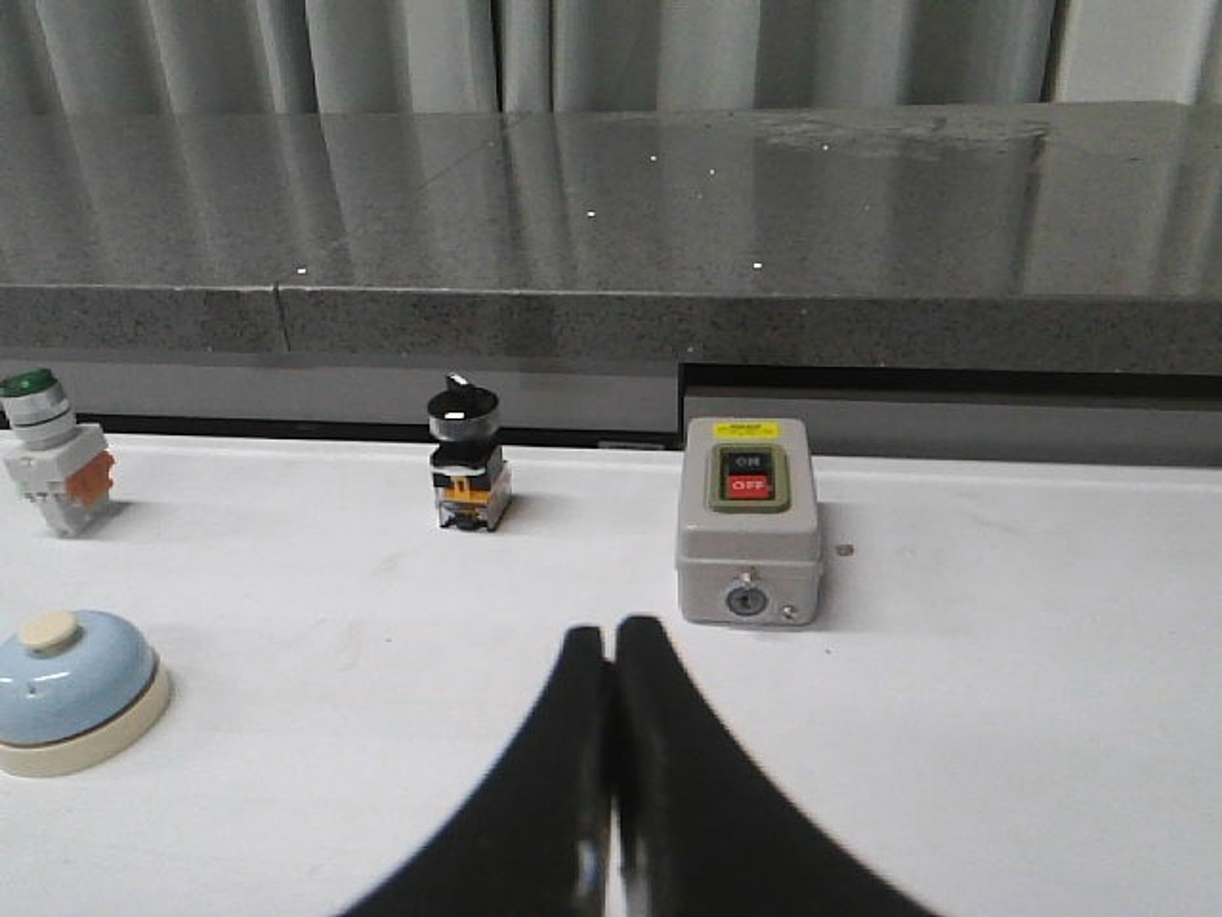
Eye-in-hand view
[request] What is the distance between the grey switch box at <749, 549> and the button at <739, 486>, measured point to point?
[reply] 1.3 in
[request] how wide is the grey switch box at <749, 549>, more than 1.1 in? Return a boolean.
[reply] true
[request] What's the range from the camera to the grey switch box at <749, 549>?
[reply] 14.8 in
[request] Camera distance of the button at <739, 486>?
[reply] 15.6 in
